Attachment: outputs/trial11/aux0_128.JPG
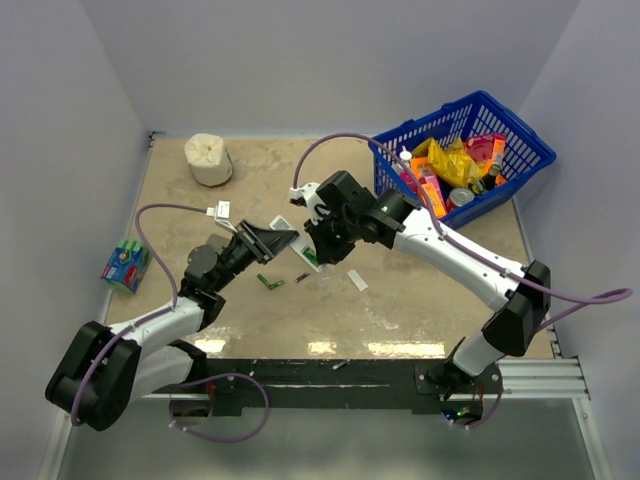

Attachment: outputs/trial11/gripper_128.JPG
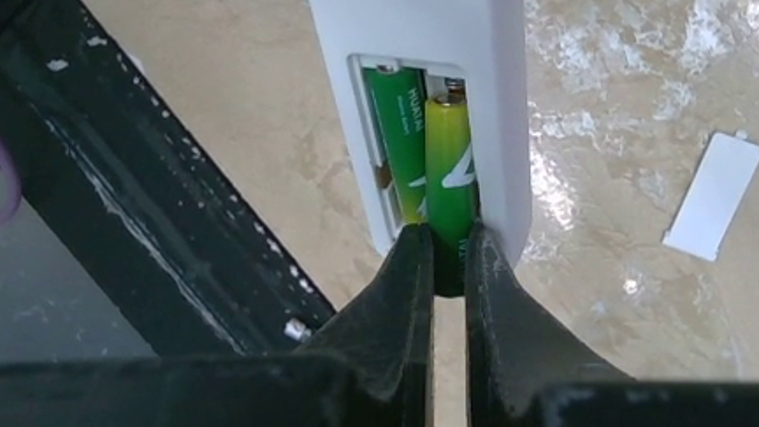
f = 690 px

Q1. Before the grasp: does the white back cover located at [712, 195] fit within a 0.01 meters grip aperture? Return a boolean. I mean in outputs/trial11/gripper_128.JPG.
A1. false

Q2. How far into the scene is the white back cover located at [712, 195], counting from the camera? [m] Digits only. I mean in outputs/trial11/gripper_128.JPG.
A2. 0.326

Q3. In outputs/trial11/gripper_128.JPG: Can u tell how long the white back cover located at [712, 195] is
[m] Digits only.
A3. 0.062

